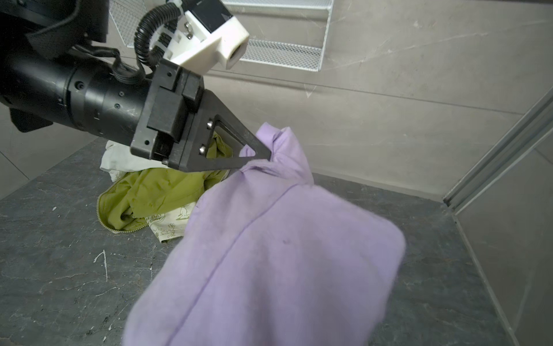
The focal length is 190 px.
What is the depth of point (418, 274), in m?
0.392
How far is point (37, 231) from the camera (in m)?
0.422
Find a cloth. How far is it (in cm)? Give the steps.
Position in the image: (152, 191)
Endpoints: (149, 168), (170, 211)
Apparent size = √((170 − 149)² + (211 − 168)²) = 48 px
Physical size ≈ 10.4 cm
Distance = focal length × physical size ÷ apparent size = 190 × 10.4 ÷ 48 = 41.2 cm
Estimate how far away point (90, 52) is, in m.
0.144
